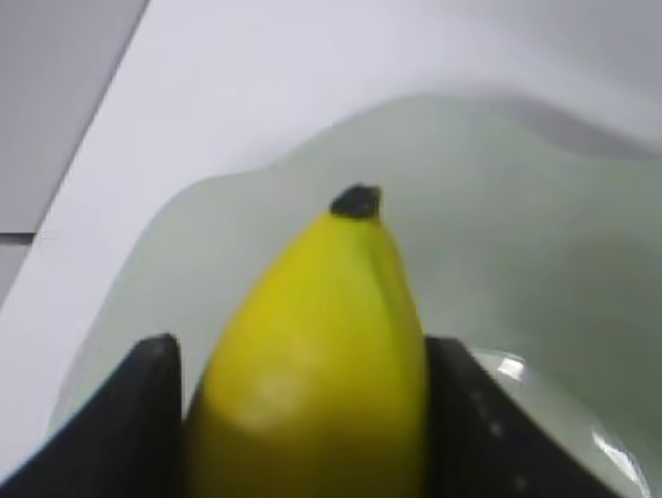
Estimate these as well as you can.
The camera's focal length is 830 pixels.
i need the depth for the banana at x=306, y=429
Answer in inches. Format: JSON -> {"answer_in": 3.9}
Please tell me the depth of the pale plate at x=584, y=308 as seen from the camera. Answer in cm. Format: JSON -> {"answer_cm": 22.2}
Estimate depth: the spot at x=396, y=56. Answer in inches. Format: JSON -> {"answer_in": 9.6}
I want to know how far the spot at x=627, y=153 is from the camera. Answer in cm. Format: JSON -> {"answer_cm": 21.8}
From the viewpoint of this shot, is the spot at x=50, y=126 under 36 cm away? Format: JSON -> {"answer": true}
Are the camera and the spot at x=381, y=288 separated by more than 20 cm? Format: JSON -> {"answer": false}
